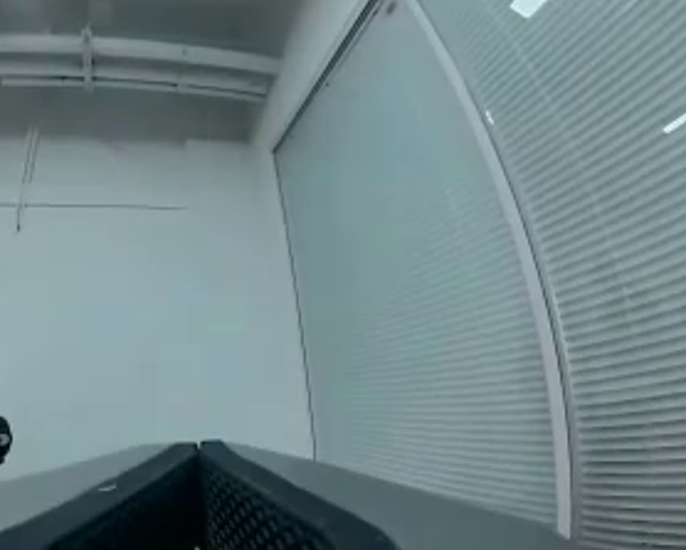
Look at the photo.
**Does the surface at 289,144 appear deeper in the image than the surface at 408,215? Yes or no?**
yes

**Given the surface at 97,114 and the surface at 344,250, return the one closer to the camera.**
the surface at 344,250

**How much farther from the camera is the surface at 176,341 than the surface at 514,92? Round it.**
approximately 0.8 metres

**Looking at this photo, what's the depth of the surface at 206,80? Round it.**
approximately 1.8 metres

